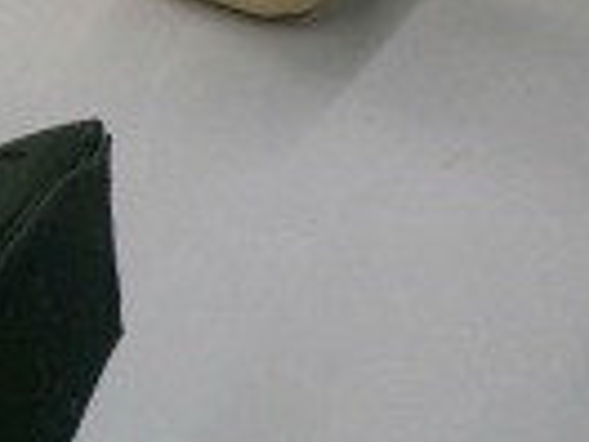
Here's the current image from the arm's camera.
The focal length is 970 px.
tabletop visible:
true
